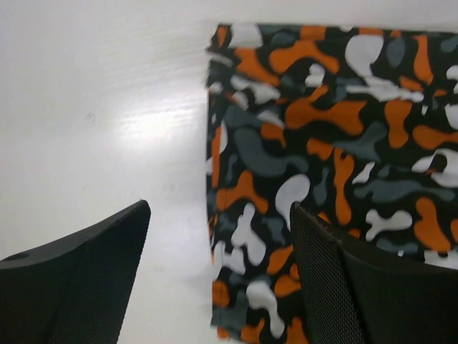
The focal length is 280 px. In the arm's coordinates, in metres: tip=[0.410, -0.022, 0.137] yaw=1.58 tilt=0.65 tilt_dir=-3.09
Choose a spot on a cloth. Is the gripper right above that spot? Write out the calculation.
Cloth: pixel (334, 120)
Where the gripper would land: (229, 163)
Error right in the image ≈ 0.093 m
Error up in the image ≈ 0.042 m
Image right, in the arm's axes = (cos(yaw), sin(yaw)) = (cos(1.58), sin(1.58)) = (-0.009, 1.000)
Image up, in the arm's axes = (-sin(yaw), cos(yaw)) = (-1.000, -0.009)
Move = error right × image right + error up × image up = 0.093 × (-0.009, 1.000) + 0.042 × (-1.000, -0.009) = (-0.043, 0.093) m
New position = tip + move = (0.410, -0.022) + (-0.043, 0.093) = (0.367, 0.071) m
Length of the move = √((-0.043)² + 0.093²) = 0.102 m
Lined up (within 0.02 m)? 0.102 ≥ 0.02, so no
